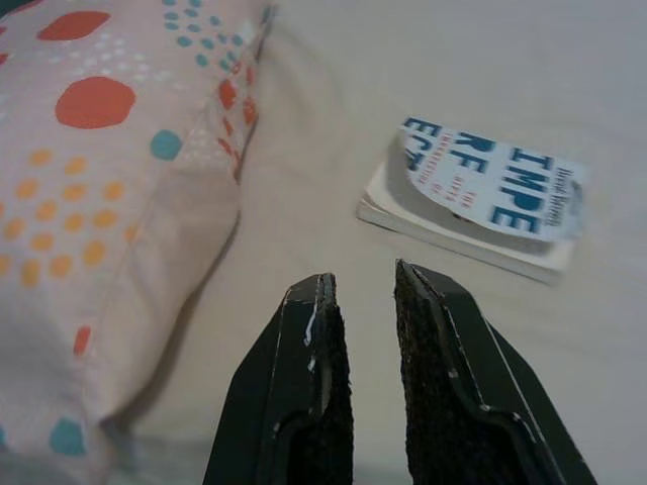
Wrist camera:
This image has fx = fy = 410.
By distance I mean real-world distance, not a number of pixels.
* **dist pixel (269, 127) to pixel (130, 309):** 0.311 m
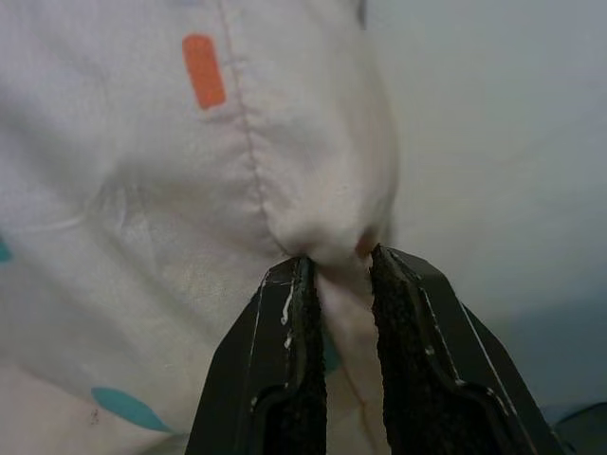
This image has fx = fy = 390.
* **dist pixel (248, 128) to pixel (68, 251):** 0.062 m
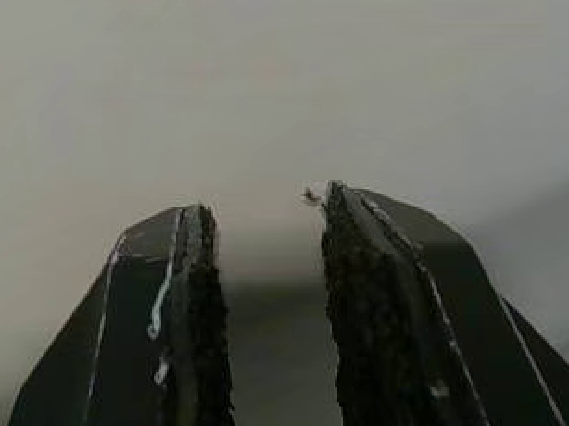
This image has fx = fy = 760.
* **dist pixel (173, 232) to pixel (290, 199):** 0.033 m
